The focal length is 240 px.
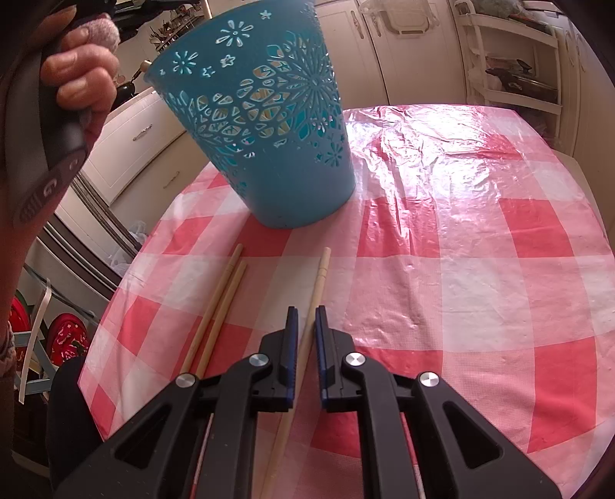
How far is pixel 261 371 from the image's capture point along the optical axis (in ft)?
0.238

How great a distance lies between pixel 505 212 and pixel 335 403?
16.6 centimetres

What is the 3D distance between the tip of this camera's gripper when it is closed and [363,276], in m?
0.042

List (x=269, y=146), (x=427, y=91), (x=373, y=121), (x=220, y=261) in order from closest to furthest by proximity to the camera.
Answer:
(x=269, y=146) → (x=220, y=261) → (x=373, y=121) → (x=427, y=91)

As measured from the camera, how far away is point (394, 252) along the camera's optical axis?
14.1 cm

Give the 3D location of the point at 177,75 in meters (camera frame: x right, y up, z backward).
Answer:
(-0.069, 0.097, -0.084)

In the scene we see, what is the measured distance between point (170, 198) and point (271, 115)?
130.3 centimetres

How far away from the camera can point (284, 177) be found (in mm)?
148

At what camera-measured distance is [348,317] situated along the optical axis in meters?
0.125

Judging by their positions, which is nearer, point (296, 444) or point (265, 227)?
point (296, 444)

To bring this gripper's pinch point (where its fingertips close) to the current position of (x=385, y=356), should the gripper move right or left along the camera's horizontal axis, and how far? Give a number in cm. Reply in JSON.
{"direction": "right", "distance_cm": 3.7}

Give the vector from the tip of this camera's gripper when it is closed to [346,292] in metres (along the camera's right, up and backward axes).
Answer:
(0.022, 0.016, -0.007)

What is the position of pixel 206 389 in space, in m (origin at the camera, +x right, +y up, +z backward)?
(-0.035, -0.046, -0.067)

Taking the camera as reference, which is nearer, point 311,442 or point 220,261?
point 311,442

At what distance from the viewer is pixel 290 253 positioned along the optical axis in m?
0.172

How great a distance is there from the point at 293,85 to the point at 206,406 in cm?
15.1

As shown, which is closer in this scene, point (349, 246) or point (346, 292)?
point (346, 292)

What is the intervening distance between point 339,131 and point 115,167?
1170 mm

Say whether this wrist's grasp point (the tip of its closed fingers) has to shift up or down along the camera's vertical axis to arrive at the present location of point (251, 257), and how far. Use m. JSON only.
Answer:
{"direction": "up", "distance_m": 0.036}

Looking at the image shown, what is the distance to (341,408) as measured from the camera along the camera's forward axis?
65 millimetres

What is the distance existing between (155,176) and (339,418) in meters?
1.345

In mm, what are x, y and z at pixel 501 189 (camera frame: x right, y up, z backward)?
(154, 54, -136)

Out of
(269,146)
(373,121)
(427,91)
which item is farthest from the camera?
(427,91)

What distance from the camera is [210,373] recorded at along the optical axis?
0.129 m

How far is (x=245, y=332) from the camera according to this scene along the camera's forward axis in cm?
14.1

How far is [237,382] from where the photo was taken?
0.213 ft

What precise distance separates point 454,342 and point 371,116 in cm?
29.8
